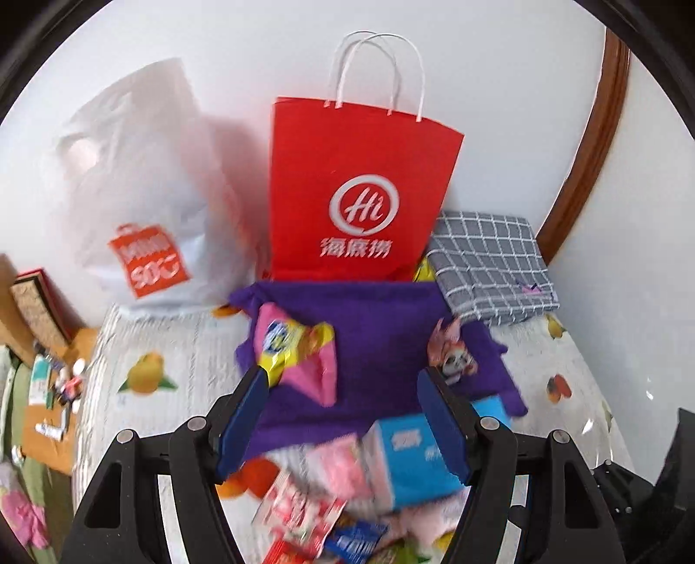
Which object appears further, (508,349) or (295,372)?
(508,349)

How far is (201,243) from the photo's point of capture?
0.849 ft

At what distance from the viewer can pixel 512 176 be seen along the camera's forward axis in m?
0.438

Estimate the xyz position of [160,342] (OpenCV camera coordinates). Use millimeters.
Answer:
(-251, 56, 301)

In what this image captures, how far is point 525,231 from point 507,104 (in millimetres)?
308

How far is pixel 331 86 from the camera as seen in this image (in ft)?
0.890

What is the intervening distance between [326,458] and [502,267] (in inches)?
18.36

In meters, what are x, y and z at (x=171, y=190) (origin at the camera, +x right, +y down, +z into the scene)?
(-0.163, -0.106, 0.200)

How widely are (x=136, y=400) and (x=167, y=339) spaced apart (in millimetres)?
99

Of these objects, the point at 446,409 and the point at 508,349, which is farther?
the point at 508,349

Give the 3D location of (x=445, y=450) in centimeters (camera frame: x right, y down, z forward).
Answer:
(3.5, 5.1, 7.6)

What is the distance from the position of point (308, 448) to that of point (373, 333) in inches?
7.22

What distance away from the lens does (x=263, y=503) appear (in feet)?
0.629

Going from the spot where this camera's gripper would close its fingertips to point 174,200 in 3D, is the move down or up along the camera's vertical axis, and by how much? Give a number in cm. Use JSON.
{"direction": "up", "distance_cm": 13.4}

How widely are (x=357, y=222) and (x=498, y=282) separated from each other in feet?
0.954

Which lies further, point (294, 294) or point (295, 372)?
point (294, 294)

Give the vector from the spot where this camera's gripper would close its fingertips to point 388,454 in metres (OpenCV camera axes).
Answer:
(0.041, 0.101, 0.075)

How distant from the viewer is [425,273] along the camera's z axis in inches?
17.00

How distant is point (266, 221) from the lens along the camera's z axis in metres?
0.408

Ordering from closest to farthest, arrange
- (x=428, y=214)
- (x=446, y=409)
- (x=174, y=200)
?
(x=446, y=409) < (x=174, y=200) < (x=428, y=214)

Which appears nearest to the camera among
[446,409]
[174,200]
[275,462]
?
[446,409]

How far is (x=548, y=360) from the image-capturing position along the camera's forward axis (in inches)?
15.05

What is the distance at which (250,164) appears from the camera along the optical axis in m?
0.334

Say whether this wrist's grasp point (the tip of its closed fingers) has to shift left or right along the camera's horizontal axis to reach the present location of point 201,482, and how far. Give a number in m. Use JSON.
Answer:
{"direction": "left", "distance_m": 0.035}

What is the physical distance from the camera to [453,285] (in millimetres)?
388

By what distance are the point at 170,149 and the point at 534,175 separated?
26.14 inches

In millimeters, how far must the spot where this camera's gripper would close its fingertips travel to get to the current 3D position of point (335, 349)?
214
